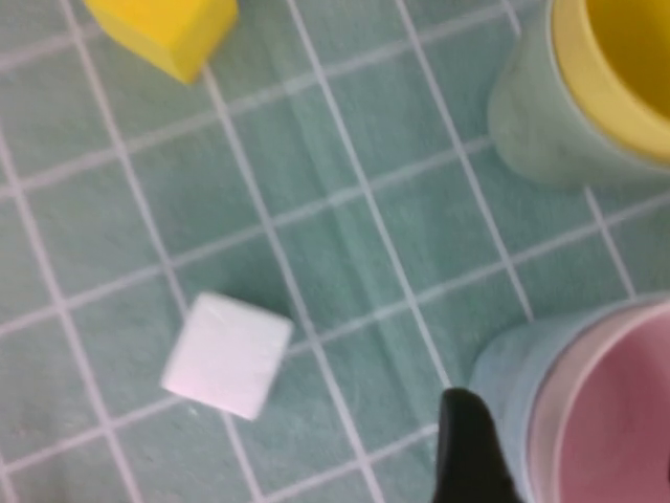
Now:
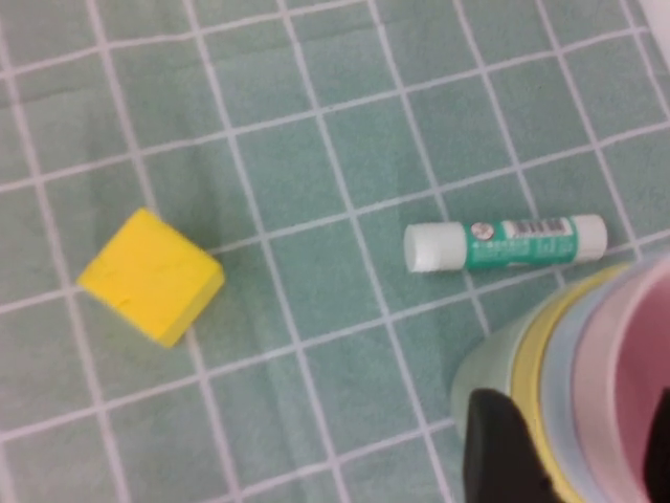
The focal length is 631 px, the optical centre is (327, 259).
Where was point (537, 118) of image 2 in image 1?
out of view
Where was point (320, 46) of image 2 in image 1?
out of view
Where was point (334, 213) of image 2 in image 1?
out of view
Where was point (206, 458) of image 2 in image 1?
[238, 196]
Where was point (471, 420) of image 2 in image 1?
on the gripper
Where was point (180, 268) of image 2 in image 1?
out of view
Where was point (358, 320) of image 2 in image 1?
[383, 42]
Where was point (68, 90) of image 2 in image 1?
out of view
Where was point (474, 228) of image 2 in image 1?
out of view
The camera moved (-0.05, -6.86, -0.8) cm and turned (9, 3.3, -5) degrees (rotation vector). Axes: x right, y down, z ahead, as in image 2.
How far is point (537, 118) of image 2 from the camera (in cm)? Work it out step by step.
Match in image 1: out of view, so can't triangulate
Depth ≈ 29.0 cm
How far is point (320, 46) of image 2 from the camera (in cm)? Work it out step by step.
Match in image 1: out of view, so can't triangulate
Depth ≈ 28.3 cm
